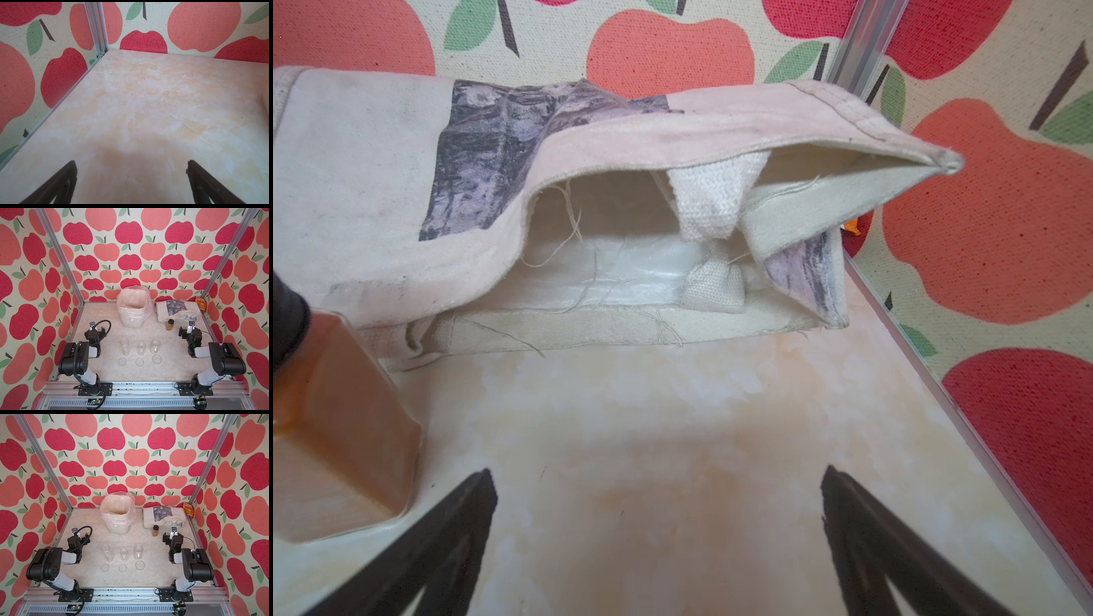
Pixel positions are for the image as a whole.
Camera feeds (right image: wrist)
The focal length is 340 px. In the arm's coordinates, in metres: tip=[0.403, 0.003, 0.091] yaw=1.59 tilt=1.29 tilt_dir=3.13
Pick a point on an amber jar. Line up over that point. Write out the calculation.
Amber jar: pixel (284, 417)
Going straight down, the gripper lands at: (636, 567)
Gap right in the picture ≈ -0.104 m
Gap up in the picture ≈ 0.012 m
Picture right, in the arm's axes = (cos(yaw), sin(yaw)) = (cos(1.59), sin(1.59)) = (-0.019, 1.000)
Picture up, in the arm's axes = (-sin(yaw), cos(yaw)) = (-1.000, -0.019)
Move = gap right · picture right + gap up · picture up = -0.104 · (-0.019, 1.000) + 0.012 · (-1.000, -0.019) = (-0.010, -0.104) m
New position = tip + move = (0.403, 0.003) + (-0.010, -0.104) = (0.393, -0.101) m
Length of the move = √((-0.010)² + (-0.104)²) = 0.104 m
Lined up already (within 0.02 m)? 0.104 ≥ 0.02, so no
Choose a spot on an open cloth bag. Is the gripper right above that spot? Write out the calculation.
Open cloth bag: pixel (375, 161)
Going straight down, the gripper lands at: (636, 567)
Gap right in the picture ≈ -0.179 m
Gap up in the picture ≈ 0.175 m
Picture right, in the arm's axes = (cos(yaw), sin(yaw)) = (cos(1.59), sin(1.59)) = (-0.019, 1.000)
Picture up, in the arm's axes = (-sin(yaw), cos(yaw)) = (-1.000, -0.019)
Move = gap right · picture right + gap up · picture up = -0.179 · (-0.019, 1.000) + 0.175 · (-1.000, -0.019) = (-0.172, -0.182) m
New position = tip + move = (0.403, 0.003) + (-0.172, -0.182) = (0.231, -0.179) m
Length of the move = √((-0.172)² + (-0.182)²) = 0.250 m
Lined up (within 0.02 m)? 0.250 ≥ 0.02, so no
